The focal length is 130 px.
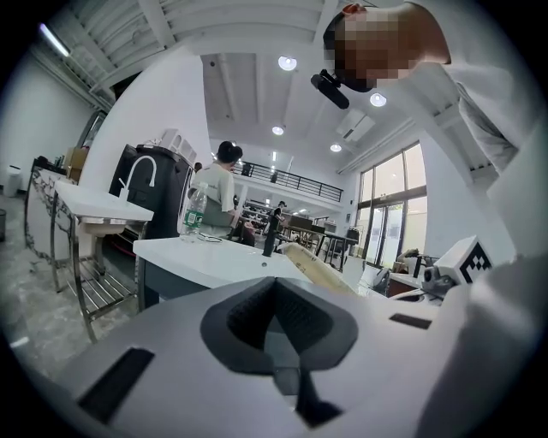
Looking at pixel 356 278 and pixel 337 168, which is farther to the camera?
pixel 337 168

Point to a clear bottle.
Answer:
(195, 216)

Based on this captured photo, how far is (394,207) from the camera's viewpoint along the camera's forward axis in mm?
3663

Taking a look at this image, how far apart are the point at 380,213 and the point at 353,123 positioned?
3.636m

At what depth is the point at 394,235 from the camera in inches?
135.25

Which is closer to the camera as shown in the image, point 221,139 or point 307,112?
point 307,112

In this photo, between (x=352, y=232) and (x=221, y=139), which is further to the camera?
(x=221, y=139)

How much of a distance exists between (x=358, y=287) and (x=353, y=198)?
644.3 centimetres

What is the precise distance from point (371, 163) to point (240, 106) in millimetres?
6398

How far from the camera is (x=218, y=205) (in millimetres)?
907

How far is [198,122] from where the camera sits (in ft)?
8.041

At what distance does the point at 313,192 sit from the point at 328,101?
4.130m

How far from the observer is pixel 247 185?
608.9 centimetres

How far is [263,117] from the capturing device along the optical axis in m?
4.864

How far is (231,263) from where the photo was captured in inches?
14.00

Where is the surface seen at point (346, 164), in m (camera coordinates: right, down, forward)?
(3.676, -2.667, 5.845)

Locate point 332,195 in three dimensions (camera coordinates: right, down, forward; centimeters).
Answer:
(309.6, -113.4, 647.1)

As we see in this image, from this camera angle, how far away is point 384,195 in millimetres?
4102
